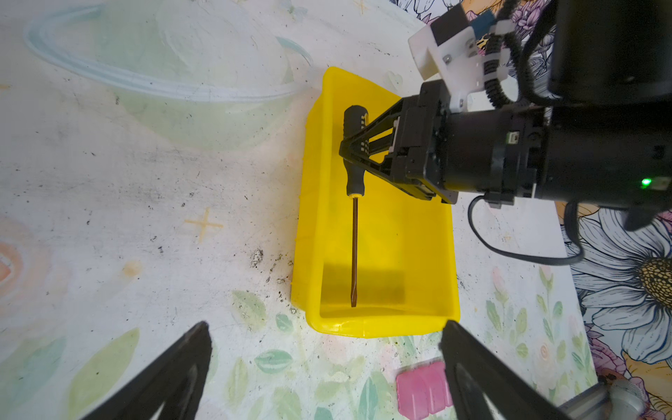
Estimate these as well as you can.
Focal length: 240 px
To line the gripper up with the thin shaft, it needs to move 2.4 centimetres to the right.
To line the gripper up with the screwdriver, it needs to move 2.6 centimetres to the right.
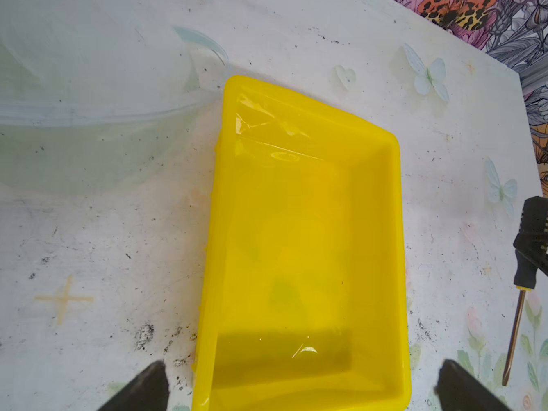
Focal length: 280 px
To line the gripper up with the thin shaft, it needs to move 28.9 centimetres to the right.
